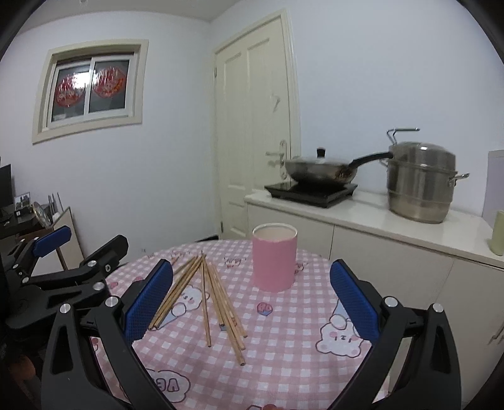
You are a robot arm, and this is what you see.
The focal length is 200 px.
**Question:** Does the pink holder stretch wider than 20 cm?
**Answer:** no

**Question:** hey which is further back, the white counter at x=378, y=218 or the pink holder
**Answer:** the white counter

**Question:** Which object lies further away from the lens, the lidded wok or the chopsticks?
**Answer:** the lidded wok

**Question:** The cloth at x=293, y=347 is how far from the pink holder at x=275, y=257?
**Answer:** around 14.9 cm

